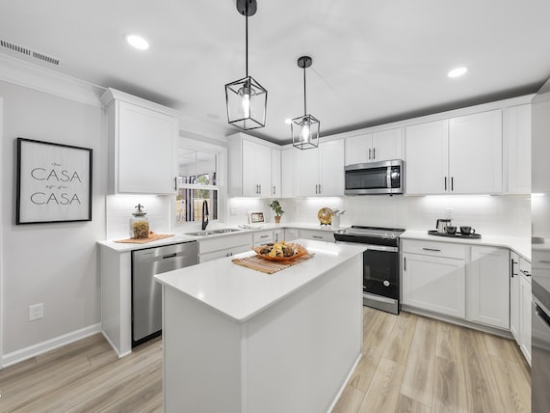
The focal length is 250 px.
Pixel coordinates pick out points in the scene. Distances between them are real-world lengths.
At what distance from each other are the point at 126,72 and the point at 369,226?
3571 millimetres

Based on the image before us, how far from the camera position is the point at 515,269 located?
2.25 metres

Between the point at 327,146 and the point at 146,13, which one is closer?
the point at 146,13

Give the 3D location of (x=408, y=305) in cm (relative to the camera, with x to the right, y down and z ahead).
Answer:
(163, 120, 298)

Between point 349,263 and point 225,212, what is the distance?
2484 mm

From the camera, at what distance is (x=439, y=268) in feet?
9.07

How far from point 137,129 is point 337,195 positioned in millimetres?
2829

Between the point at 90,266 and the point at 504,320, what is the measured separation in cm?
415

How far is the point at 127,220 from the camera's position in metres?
2.77

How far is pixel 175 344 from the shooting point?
4.26 feet

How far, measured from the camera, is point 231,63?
2.10 meters

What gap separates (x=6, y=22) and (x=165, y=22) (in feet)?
3.43

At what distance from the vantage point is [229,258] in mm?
1788

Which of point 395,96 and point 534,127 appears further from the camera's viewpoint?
point 395,96

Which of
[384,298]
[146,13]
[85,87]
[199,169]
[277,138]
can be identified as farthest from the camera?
[277,138]

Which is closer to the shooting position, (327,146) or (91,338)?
(91,338)

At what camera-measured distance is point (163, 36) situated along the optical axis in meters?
1.77

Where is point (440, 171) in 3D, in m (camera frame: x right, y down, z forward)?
(2.04, -0.43, 3.01)

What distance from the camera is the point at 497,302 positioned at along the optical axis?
244 cm

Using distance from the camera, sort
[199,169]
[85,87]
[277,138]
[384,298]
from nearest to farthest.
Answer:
[85,87], [384,298], [199,169], [277,138]

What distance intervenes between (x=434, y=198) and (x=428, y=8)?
2429mm

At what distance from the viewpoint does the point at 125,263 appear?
2220mm

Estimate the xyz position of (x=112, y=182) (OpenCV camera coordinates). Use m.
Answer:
(-1.64, -0.24, 2.50)
